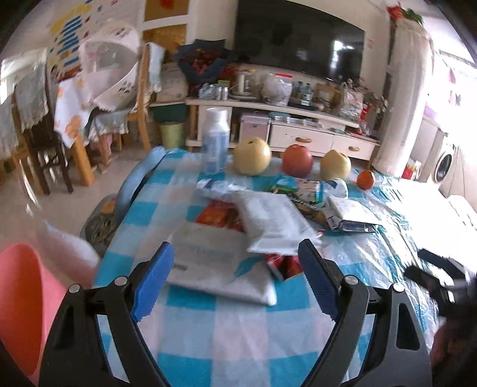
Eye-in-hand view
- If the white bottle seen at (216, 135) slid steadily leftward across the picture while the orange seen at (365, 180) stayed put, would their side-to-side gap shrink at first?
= no
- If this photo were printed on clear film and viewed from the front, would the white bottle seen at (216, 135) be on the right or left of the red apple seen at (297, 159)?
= left
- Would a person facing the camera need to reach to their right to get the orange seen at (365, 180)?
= no
